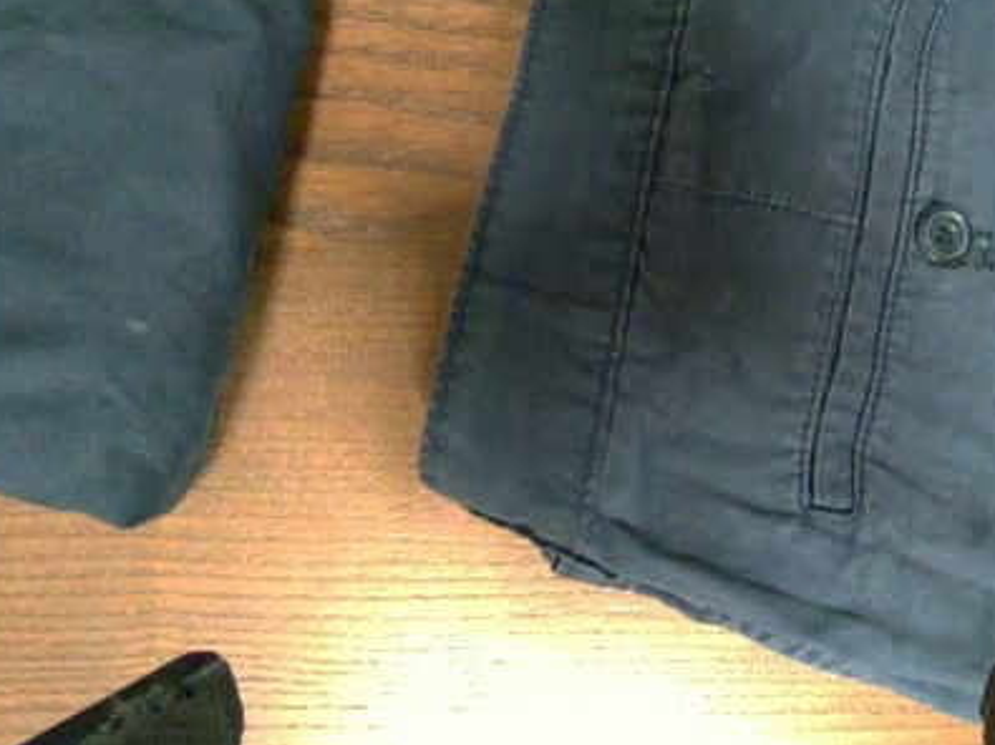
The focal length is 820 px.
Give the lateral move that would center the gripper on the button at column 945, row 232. right by 3.3 in
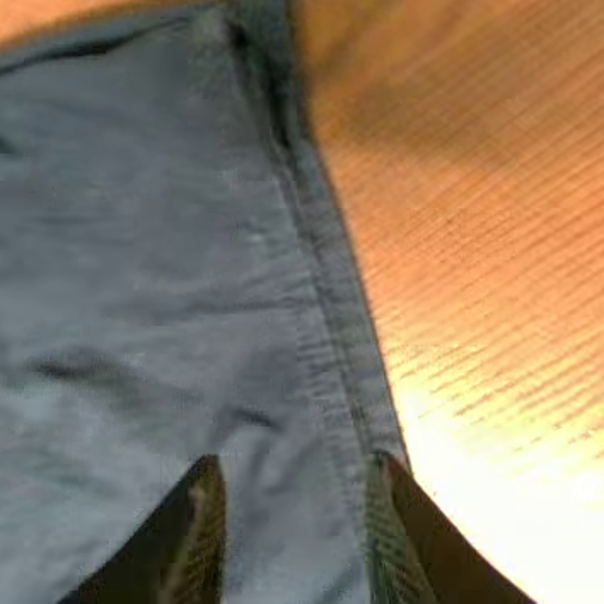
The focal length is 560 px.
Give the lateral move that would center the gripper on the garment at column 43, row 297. left by 4.1 in
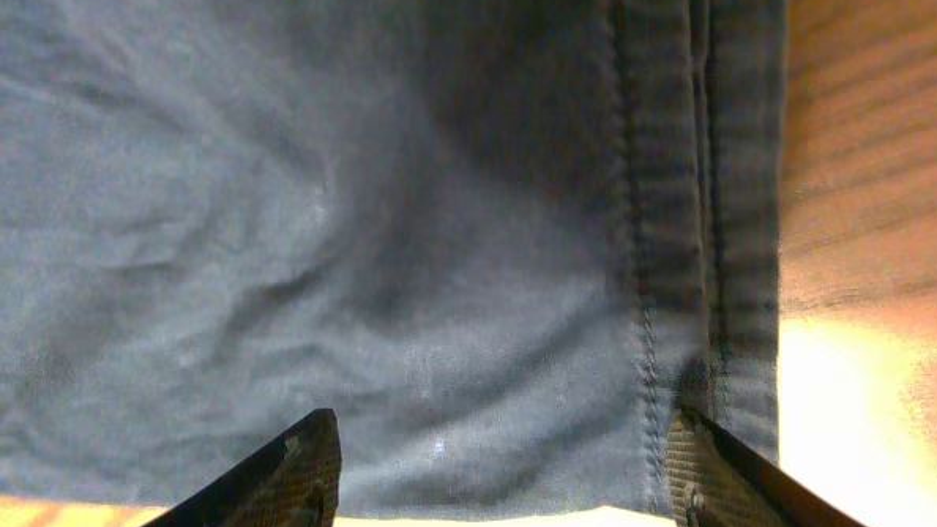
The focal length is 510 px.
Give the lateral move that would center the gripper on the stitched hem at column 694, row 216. right by 1.4 in
